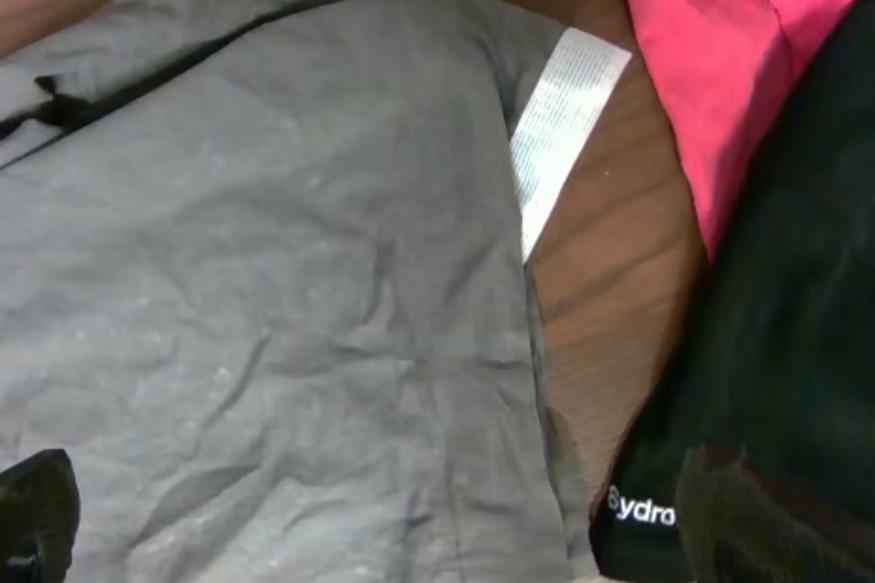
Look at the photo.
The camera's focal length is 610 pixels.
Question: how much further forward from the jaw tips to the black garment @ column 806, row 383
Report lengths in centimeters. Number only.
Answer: 13

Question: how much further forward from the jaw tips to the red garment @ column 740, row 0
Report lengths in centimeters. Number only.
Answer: 18

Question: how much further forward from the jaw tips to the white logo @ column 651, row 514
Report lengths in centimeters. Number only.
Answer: 12

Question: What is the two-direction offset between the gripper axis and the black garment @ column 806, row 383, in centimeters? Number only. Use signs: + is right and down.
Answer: [+17, +7]

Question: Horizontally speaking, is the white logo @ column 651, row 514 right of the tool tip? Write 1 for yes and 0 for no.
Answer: 1

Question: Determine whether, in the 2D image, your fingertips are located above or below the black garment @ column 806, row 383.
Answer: below

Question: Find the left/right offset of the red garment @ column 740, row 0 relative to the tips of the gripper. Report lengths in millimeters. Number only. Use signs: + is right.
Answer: +137

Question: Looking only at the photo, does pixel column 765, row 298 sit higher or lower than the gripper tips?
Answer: higher

